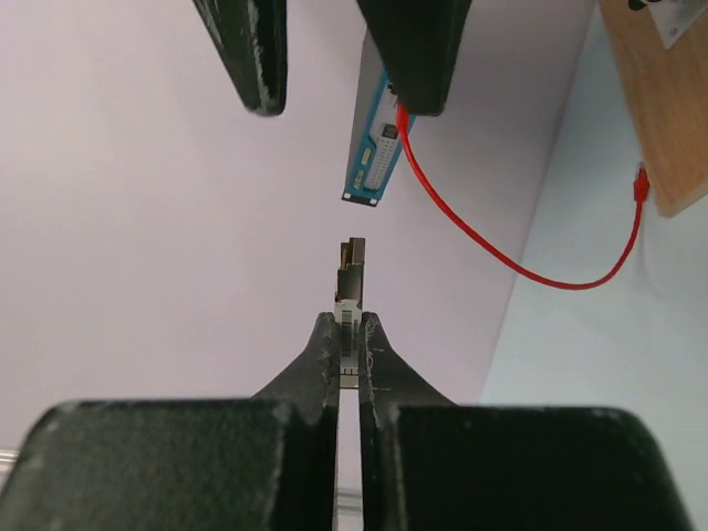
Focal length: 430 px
Distance of the spot at pixel [188, 66] relative to the spot at pixel [64, 121], in cm? Answer: 19.5 cm or so.
Now find how far the spot at pixel [449, 138] is from the spot at pixel [151, 144]. Answer in cm. Answer: Around 44.5 cm, point to point.
How far does the spot at pixel [258, 99] lie from the point of view of this shot, in cm? Answer: I'd estimate 10.1 cm.
How much more remote from the camera is the spot at pixel [151, 144] than the spot at pixel [32, 454], in cm? Answer: The spot at pixel [151, 144] is farther by 59.9 cm.
Quick one: depth of the spot at pixel [449, 138], in cm? Answer: It's about 65.7 cm away.
How far away does the spot at pixel [188, 66] sit from the point where this was shot, in cm? Answer: Its depth is about 61.2 cm.
Determine whether the spot at pixel [389, 236] is located at a distance greater than 200 cm from the camera. Write 1 for yes and 0 for no. Answer: 0
depth of the spot at pixel [64, 121]
Answer in cm. Answer: It's about 61.4 cm away.
